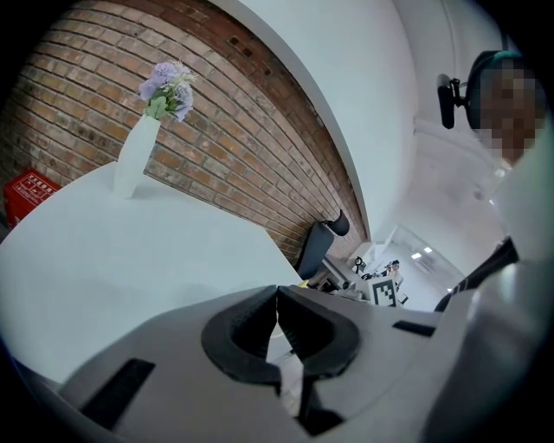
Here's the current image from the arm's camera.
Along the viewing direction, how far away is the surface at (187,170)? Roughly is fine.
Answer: 18 in
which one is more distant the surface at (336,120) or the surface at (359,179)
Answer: the surface at (359,179)
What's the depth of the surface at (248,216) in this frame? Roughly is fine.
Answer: 29 in
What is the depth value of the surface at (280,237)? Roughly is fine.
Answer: 39 in
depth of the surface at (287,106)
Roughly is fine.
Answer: 20 in
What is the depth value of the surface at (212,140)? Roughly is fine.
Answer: 17 in
